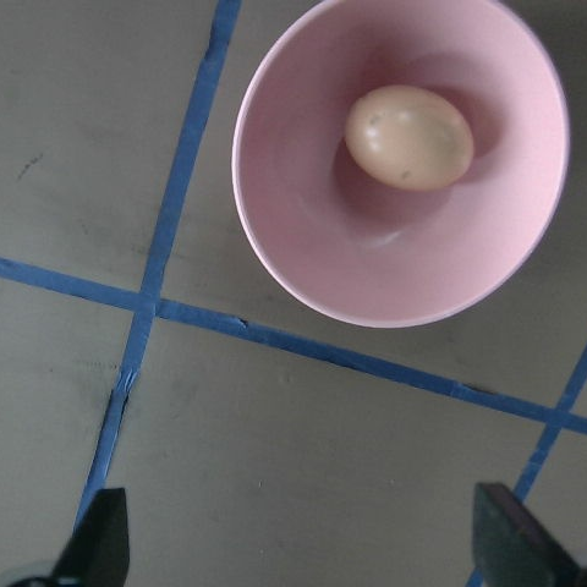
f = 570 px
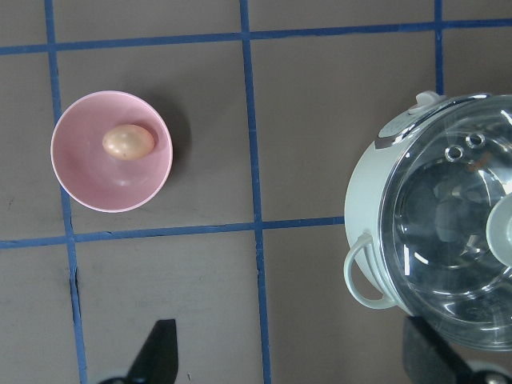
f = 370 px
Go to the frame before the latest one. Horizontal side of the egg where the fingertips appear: left
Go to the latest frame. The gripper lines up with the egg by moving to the left.
